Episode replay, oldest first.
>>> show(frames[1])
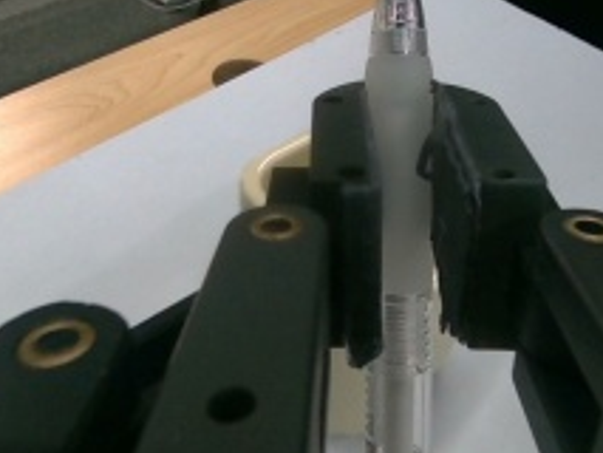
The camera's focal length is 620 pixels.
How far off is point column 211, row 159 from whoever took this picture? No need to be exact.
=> roughly 38 cm
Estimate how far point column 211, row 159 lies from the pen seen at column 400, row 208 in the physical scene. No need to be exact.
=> roughly 28 cm
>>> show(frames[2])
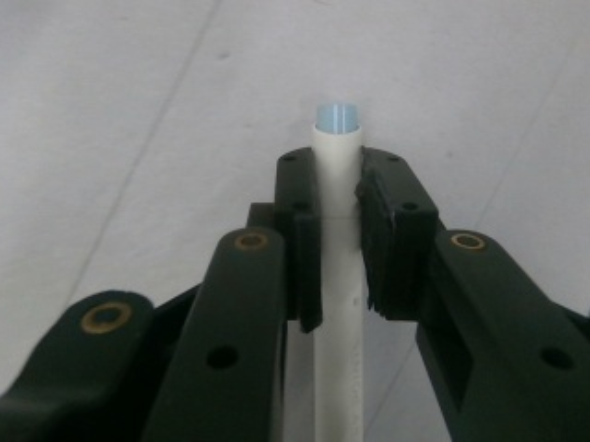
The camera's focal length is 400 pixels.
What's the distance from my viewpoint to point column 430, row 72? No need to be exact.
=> roughly 11 cm
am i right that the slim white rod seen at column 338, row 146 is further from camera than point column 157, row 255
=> nope
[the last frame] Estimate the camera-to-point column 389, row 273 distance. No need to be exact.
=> roughly 8 cm
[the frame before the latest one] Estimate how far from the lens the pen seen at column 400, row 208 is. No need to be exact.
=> roughly 10 cm
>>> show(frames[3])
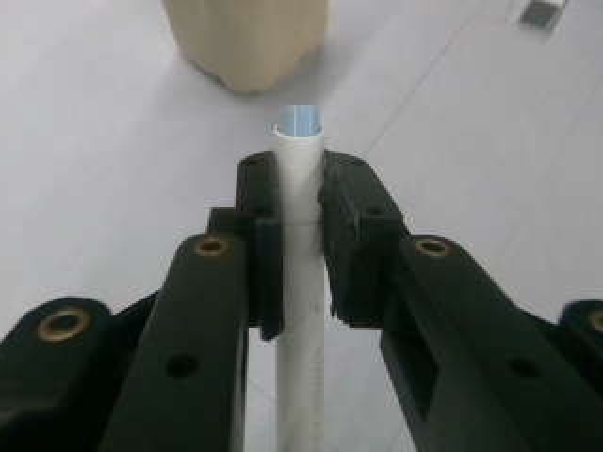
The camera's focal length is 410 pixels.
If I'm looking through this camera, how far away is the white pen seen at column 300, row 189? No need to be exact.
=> roughly 10 cm
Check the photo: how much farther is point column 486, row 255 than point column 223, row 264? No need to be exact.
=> roughly 15 cm
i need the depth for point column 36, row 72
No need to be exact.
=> roughly 26 cm
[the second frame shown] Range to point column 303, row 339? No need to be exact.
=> roughly 10 cm
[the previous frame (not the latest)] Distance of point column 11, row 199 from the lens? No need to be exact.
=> roughly 12 cm
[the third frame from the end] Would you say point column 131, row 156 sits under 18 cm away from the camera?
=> nope
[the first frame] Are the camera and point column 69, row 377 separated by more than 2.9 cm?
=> yep
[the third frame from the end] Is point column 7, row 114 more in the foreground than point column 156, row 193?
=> nope
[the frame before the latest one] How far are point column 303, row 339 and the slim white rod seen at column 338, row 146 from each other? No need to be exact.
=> roughly 5 cm
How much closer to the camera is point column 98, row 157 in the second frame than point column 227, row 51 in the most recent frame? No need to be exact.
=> 11 cm
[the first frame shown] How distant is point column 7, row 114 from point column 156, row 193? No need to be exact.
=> roughly 14 cm
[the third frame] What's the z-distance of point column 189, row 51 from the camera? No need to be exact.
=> roughly 25 cm
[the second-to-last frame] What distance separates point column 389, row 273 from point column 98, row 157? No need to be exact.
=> roughly 9 cm
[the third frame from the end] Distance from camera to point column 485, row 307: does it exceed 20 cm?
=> nope
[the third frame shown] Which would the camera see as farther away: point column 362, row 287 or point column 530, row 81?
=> point column 530, row 81
